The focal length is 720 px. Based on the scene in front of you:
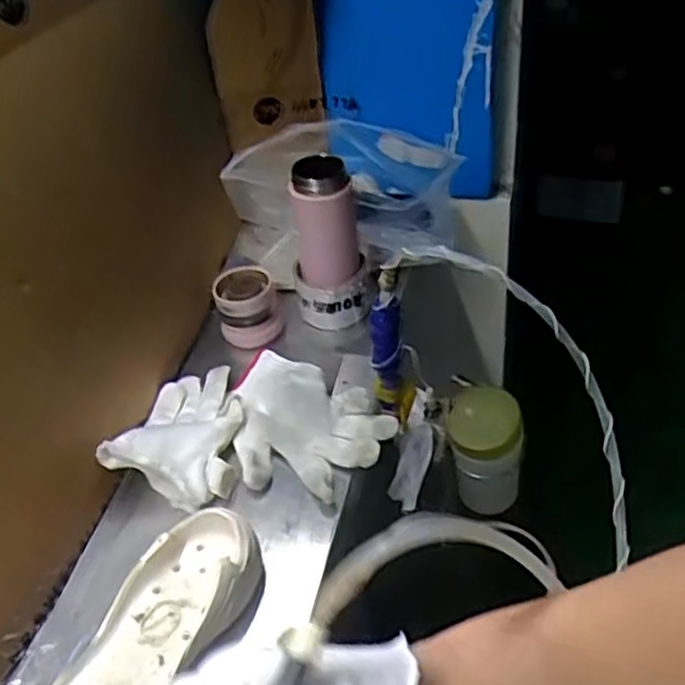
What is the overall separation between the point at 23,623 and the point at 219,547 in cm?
15.5

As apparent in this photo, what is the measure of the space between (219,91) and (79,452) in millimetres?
446

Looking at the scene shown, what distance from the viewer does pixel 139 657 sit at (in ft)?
1.726

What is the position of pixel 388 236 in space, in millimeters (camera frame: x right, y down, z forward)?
(53, -121, 828)

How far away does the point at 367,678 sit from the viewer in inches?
9.30

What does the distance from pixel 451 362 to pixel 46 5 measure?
37.29 inches

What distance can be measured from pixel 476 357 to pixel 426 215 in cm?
49.8

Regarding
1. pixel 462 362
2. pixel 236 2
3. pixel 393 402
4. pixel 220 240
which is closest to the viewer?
pixel 393 402

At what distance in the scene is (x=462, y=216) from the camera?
3.297ft

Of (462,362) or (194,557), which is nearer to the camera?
(194,557)

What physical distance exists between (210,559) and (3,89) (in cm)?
37.8

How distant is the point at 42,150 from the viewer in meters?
0.545

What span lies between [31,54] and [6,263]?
6.11 inches

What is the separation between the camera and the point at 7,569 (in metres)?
0.543

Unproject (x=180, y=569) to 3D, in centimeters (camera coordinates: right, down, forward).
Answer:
(-12.8, 18.0, 57.5)

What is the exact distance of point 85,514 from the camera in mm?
622

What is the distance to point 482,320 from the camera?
1.234 m

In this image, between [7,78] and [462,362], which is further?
[462,362]

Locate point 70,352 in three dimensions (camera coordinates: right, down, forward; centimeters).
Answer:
(-22.4, 0.8, 59.6)

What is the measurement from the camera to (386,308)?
60.0cm

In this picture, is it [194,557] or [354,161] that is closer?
[194,557]

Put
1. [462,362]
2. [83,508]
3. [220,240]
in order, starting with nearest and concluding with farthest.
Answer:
[83,508] → [220,240] → [462,362]

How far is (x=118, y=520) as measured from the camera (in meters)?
0.657
